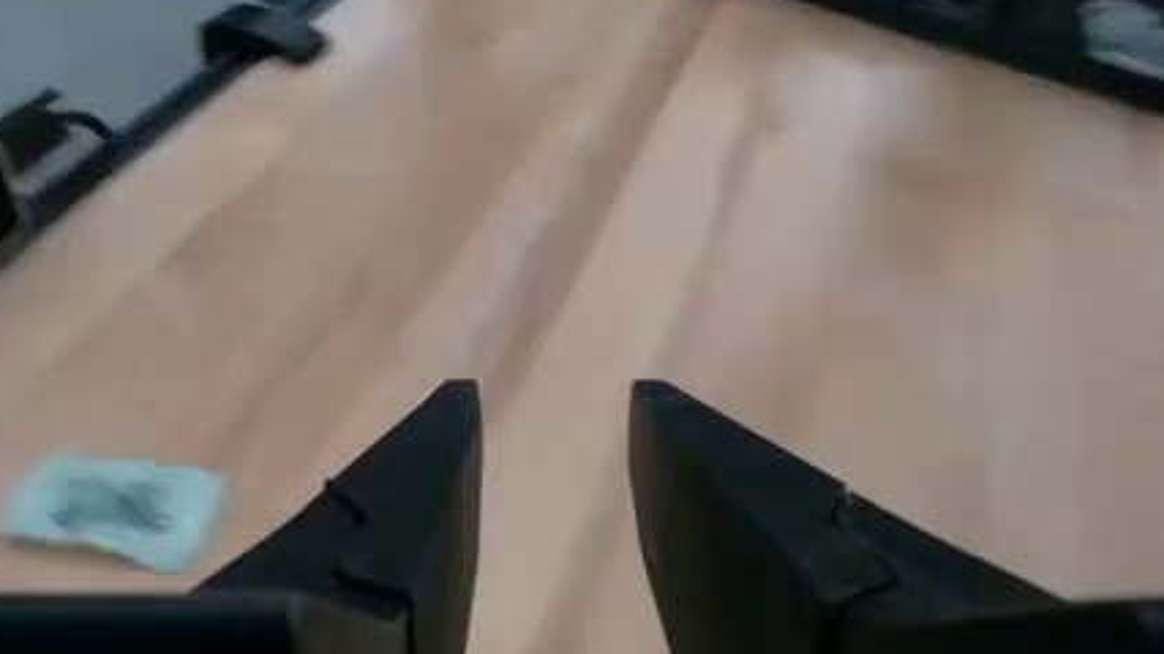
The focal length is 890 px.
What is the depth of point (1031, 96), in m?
0.499
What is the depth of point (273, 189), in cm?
36.0
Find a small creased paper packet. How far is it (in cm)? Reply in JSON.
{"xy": [137, 508], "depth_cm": 25.1}
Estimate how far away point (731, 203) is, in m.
0.392
